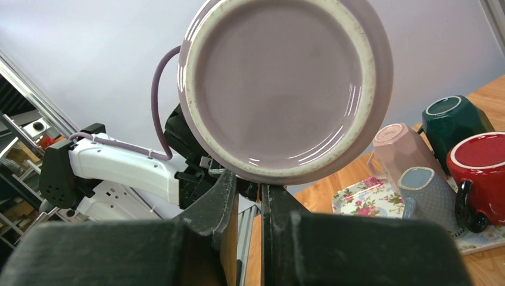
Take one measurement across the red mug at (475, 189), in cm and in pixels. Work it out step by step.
True size ≈ 12.2 cm
Edges: (475, 135), (475, 232)
Size in pixels = 232 − 135 = 97 px
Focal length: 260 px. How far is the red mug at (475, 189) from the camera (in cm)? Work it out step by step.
Distance = focal length × true size ÷ size in pixels = 260 × 12.2 ÷ 97 = 32.7 cm
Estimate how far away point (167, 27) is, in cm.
62.6
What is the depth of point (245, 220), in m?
0.745
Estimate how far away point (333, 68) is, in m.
0.096
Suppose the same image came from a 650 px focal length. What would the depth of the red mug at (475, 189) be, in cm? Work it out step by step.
Distance = focal length × true size ÷ size in pixels = 650 × 12.2 ÷ 97 = 81.8 cm
